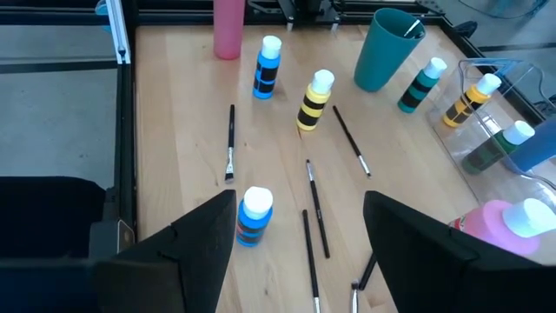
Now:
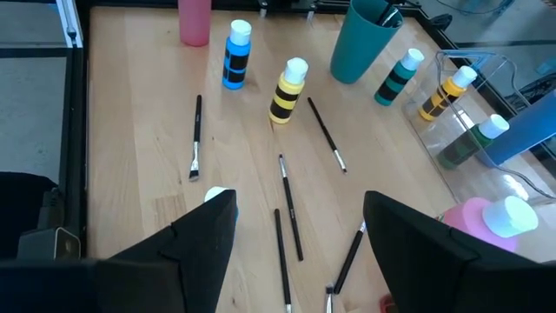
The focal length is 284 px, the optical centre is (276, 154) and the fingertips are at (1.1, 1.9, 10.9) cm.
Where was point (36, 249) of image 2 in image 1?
[104, 237]
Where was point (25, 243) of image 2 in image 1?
[95, 232]
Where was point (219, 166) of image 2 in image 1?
[251, 170]
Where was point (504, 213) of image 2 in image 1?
[523, 214]
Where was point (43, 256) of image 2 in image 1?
[109, 243]
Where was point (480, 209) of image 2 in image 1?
[500, 210]
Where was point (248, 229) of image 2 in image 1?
[279, 227]
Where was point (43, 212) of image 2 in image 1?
[106, 206]
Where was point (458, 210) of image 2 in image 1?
[478, 212]
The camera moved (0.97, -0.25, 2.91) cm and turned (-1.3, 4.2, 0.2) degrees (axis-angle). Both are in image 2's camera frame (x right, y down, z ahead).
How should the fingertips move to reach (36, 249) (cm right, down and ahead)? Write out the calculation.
In image 1: (104, 237)
Lens distortion: small
With the camera's turn undone = (104, 237) rotated by (1.3, -4.2, -0.2) degrees = (76, 235)
Parallax in x = 76 - 36 = 40 px
Pixels from centre = 76 - 276 = -200 px
Depth = (focal length × move right - pixels from centre × move ahead) / parallax = (284 × 0.97 - (-200) × 2.91) / 40 = (275.48 - (-582)) / 40 = 857.48 / 40 = 21.4 cm
Right of the camera ≈ -18.3 cm
Down from the camera ≈ 7.2 cm
From the fingertips = (right, down, depth) - fingertips = (-18.3, 7.2, 21.4) - (1.1, 1.9, 10.9) = (-19.4, 5.3, 10.5) cm
Between the fingers? no
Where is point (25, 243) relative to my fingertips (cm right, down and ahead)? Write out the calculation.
In image 1: (95, 232)
Lens distortion: small
With the camera's turn undone = (95, 232) rotated by (1.3, -4.2, -0.2) degrees = (66, 230)
Parallax in x = 66 - 25 = 41 px
Pixels from centre = 66 - 276 = -210 px
Depth = (focal length × move right - pixels from centre × move ahead) / parallax = (284 × 0.97 - (-210) × 2.91) / 41 = (275.48 - (-611.1)) / 41 = 886.58 / 41 = 21.6 cm
Right of the camera ≈ -19.4 cm
Down from the camera ≈ 6.9 cm
From the fingertips = (right, down, depth) - fingertips = (-19.4, 6.9, 21.6) - (1.1, 1.9, 10.9) = (-20.5, 5.0, 10.7) cm
Between the fingers? no
